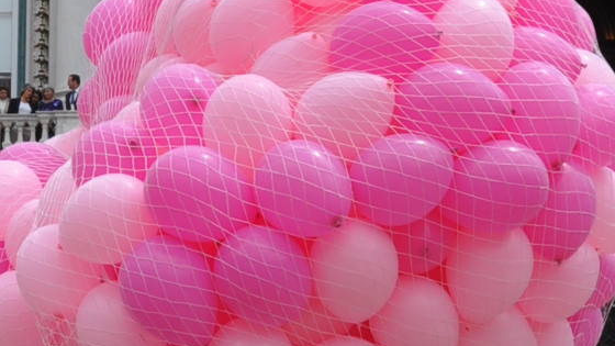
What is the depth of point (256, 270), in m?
5.50
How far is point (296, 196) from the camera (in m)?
5.44
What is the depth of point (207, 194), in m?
5.53
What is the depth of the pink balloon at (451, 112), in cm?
552.3
